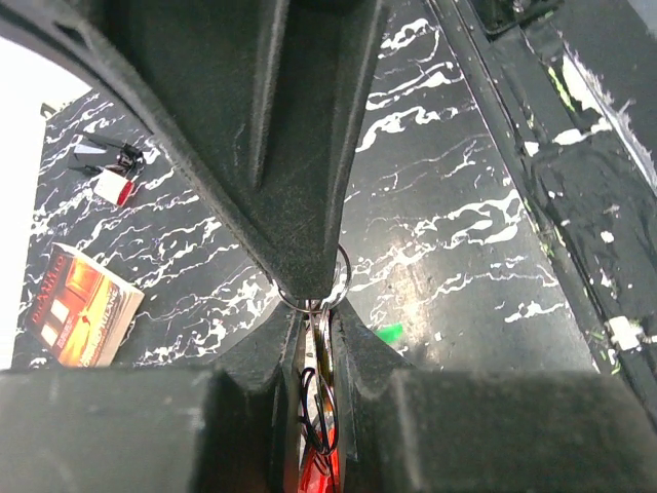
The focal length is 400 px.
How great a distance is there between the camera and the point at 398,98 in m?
0.41

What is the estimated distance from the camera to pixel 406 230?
366 millimetres

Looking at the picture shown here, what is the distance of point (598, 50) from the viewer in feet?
1.10

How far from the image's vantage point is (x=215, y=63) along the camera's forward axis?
0.292ft

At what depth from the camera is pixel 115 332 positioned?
48.2 centimetres

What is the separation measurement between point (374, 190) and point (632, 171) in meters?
0.21

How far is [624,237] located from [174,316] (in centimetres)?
43.5

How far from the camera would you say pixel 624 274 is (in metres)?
0.28

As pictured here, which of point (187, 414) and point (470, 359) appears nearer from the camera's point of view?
point (187, 414)

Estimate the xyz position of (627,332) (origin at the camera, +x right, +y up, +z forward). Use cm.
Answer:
(21.0, -5.7, 27.3)

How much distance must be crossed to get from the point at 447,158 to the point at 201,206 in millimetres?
294

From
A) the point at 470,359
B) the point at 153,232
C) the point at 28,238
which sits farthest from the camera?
the point at 28,238

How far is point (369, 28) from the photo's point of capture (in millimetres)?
91

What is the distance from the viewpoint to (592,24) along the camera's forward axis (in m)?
0.35

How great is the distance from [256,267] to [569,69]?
34.4 cm

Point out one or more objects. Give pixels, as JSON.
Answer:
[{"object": "keyring", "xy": [346, 276]}]

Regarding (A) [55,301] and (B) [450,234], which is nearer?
(B) [450,234]

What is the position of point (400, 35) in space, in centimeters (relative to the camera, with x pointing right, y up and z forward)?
(8.8, 23.5, 44.0)
